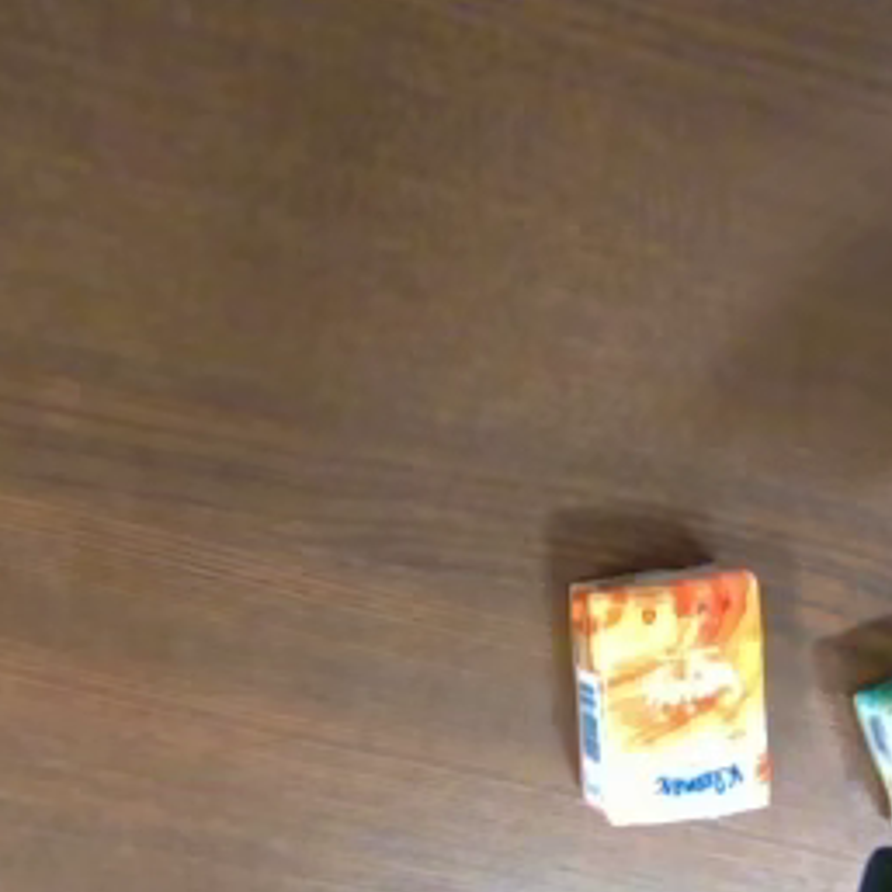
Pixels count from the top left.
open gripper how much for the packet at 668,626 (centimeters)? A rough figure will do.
6 centimeters.

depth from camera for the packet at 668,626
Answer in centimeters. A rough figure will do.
35 centimeters.

